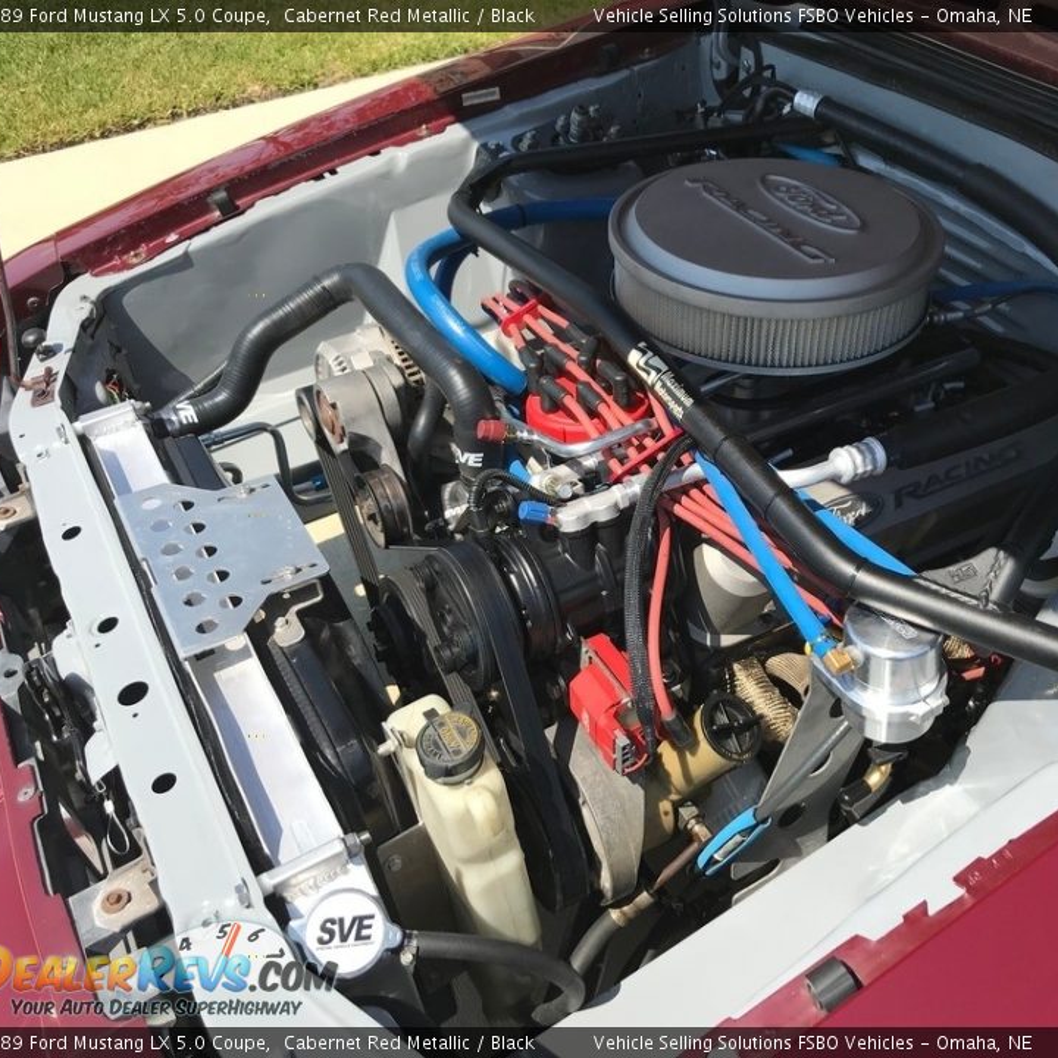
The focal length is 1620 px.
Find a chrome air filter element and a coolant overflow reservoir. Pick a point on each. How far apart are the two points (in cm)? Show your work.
Chrome air filter element: pixel (775, 265), depth ~ 149.5 cm
Coolant overflow reservoir: pixel (468, 822), depth ~ 135.9 cm
Gap across the image ~ 55.7 cm
Depth gap = 149.5 - 135.9 = 13.6 cm
Straight-line distance = sqrt(gap across the image**2 + depth gap**2) = sqrt(55.7**2 + 13.6**2) = 57.3 cm
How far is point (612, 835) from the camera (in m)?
1.50
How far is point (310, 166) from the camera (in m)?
2.05
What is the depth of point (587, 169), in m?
1.92
